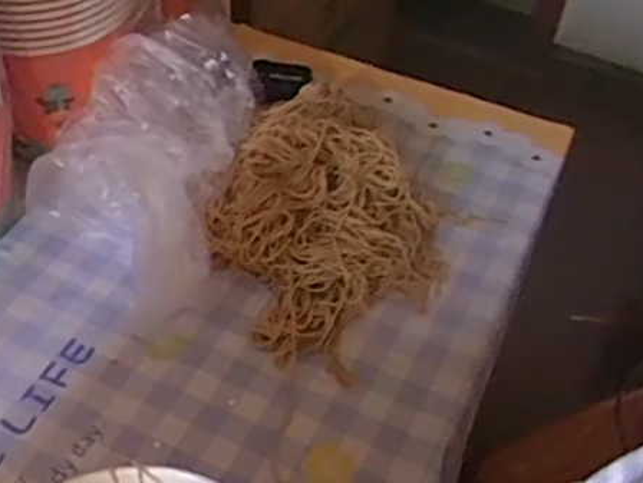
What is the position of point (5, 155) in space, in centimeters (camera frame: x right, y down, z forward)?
(-25.3, -6.8, 67.1)

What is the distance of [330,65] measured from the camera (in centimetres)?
94.0

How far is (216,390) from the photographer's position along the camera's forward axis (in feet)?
2.049

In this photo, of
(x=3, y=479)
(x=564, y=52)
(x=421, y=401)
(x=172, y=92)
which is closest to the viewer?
(x=3, y=479)

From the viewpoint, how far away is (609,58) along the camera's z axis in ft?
8.835

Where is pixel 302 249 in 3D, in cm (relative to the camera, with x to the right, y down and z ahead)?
(-1.6, 0.6, 67.8)

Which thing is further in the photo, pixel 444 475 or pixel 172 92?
pixel 172 92

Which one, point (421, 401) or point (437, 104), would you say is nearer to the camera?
point (421, 401)

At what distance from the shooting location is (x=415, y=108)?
889 millimetres

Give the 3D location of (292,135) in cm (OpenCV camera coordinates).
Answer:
(-2.5, -9.0, 71.5)

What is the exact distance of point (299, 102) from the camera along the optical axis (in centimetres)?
77.3

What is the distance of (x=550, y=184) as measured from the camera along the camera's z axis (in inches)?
32.74

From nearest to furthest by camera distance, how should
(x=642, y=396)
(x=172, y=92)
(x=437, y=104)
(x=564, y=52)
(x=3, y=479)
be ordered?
(x=3, y=479)
(x=172, y=92)
(x=437, y=104)
(x=642, y=396)
(x=564, y=52)

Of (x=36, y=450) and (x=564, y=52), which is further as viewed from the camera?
(x=564, y=52)

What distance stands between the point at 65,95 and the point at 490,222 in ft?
1.312

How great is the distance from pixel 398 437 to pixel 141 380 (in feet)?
0.644

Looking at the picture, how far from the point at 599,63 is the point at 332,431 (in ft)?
7.854

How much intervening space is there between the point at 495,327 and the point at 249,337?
0.665 feet

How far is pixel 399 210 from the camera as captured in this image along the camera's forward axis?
72.8 cm

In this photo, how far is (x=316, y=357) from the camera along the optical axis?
0.656m

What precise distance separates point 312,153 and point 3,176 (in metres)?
0.253

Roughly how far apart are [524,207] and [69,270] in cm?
42.2

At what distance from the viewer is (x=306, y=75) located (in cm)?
87.7
